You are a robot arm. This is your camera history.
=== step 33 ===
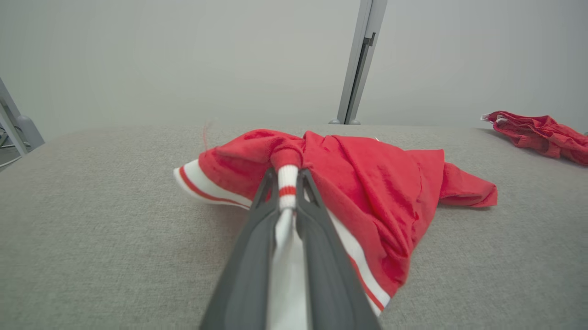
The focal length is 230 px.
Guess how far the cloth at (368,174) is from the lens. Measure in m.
About 0.195 meters
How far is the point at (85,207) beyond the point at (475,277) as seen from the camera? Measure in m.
About 0.032 meters
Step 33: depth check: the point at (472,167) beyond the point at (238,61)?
No
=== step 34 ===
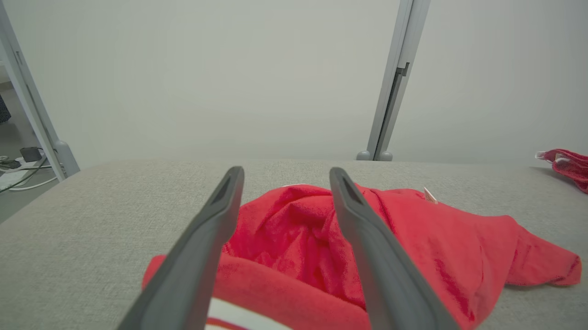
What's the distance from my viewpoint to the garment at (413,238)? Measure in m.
About 0.162 meters
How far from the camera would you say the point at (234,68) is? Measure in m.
About 0.592 meters
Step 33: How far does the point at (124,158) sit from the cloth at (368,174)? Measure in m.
About 0.322 meters
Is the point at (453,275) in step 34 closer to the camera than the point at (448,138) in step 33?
Yes
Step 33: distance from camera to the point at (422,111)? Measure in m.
About 0.767 meters
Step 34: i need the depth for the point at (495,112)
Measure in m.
About 0.644 meters
